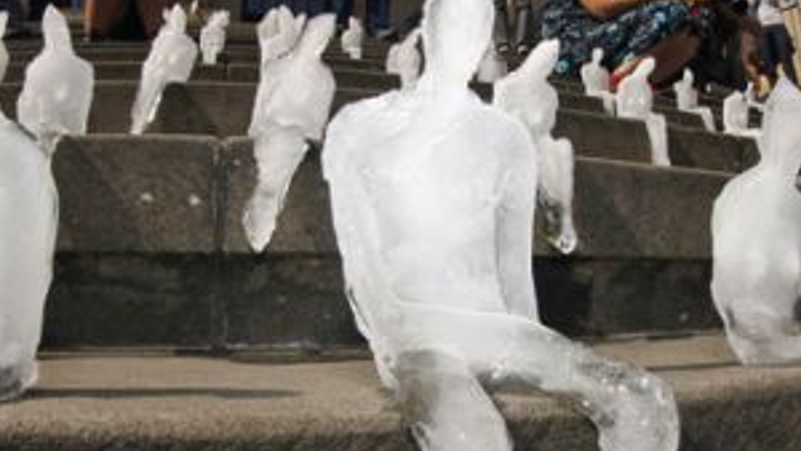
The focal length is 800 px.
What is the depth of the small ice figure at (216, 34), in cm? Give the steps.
Endpoints: (218, 9), (206, 66)
Physical size ~ 41.4 cm
Size in pixels = sqrt((218 - 206)**2 + (66 - 9)**2) = 58 px
Depth = focal length * physical size / size in pixels = 800 * 41.4 / 58 = 571.0 cm
